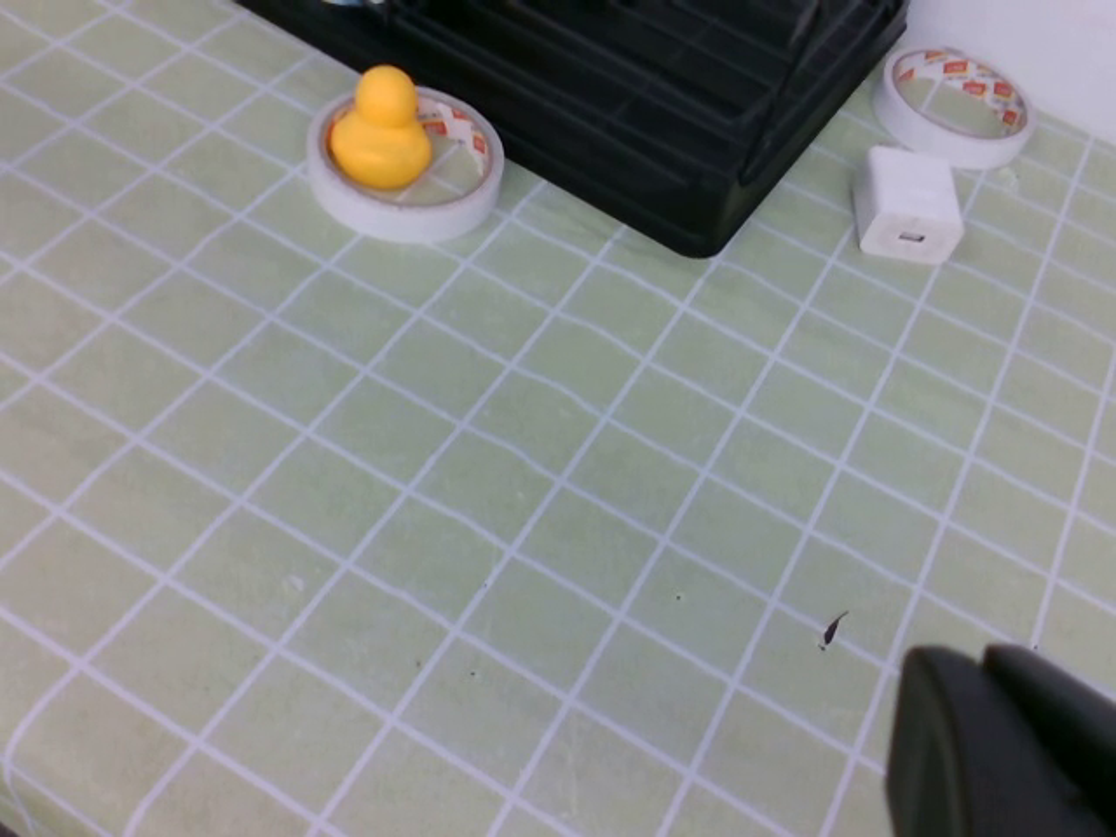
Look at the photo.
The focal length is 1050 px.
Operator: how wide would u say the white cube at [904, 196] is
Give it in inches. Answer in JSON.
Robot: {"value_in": 2.1}
